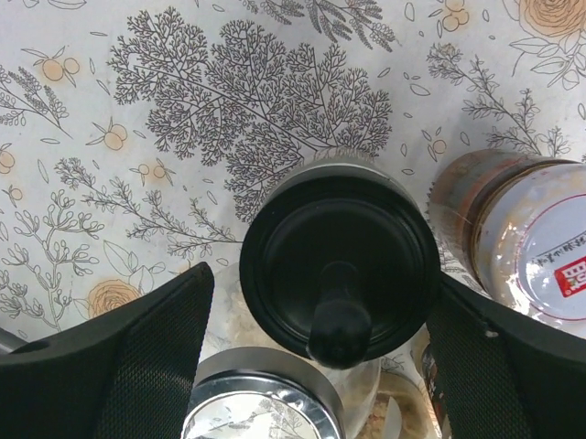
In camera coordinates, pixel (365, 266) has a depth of 11.0 cm.
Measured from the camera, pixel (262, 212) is 11.3 cm away.
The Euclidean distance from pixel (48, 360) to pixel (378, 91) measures 18.9 cm.
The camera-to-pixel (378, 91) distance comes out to 20.7 cm.
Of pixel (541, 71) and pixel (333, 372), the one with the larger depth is pixel (541, 71).
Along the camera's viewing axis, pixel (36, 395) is 5.8 cm out.
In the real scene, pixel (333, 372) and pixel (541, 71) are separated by 18.3 cm, point to point.
